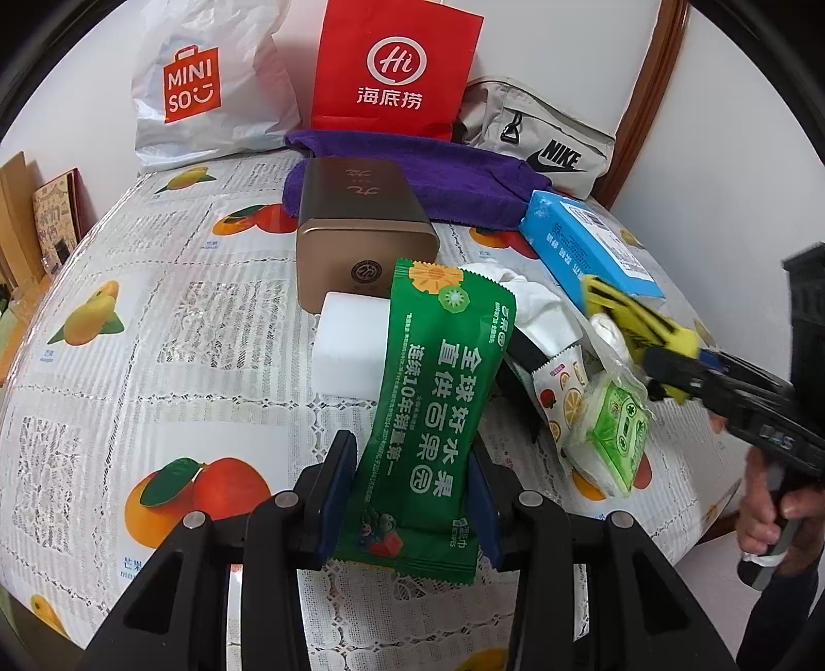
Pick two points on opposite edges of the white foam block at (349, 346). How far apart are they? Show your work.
Real size: about 5.3 cm
Endpoints: (343, 397), (356, 294)
Apparent size = sqrt((356 - 343)^2 + (397 - 294)^2) = 104 px
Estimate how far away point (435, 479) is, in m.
0.10
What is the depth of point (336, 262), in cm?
16.7
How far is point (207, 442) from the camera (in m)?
0.13
